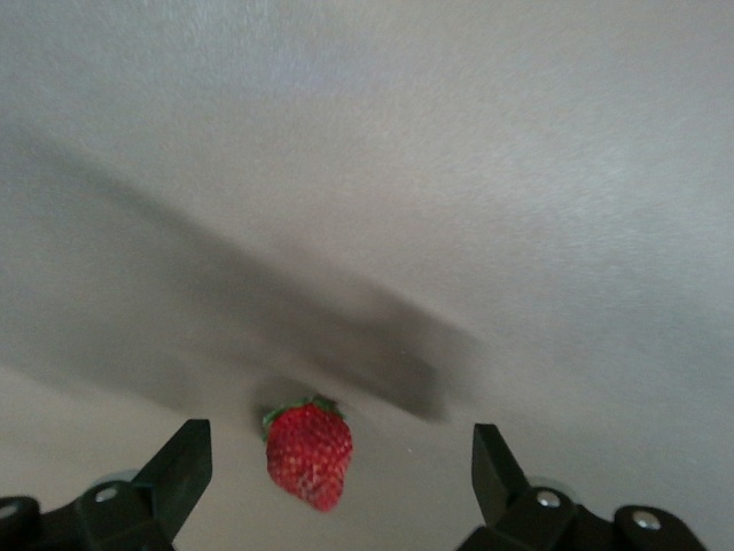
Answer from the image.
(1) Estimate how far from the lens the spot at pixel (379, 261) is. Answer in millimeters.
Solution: 150
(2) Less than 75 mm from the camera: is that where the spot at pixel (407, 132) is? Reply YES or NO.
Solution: NO
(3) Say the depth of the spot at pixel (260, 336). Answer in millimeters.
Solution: 159
